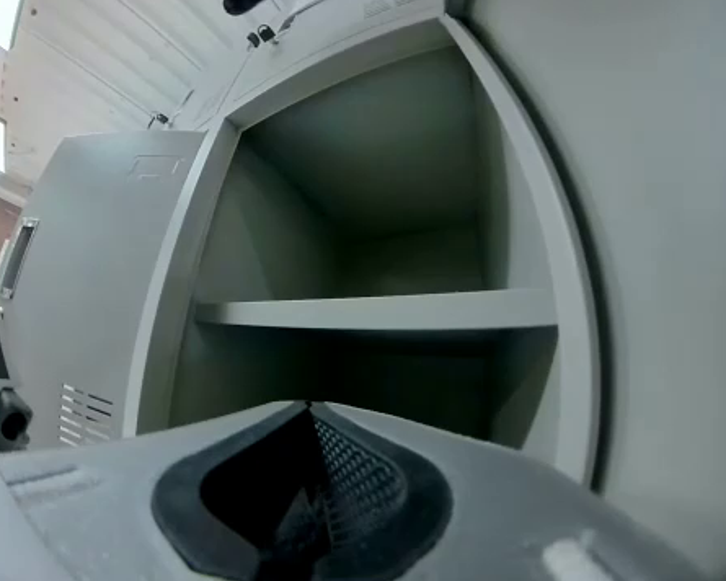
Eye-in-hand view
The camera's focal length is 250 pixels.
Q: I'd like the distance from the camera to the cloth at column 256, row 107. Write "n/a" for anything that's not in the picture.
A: n/a
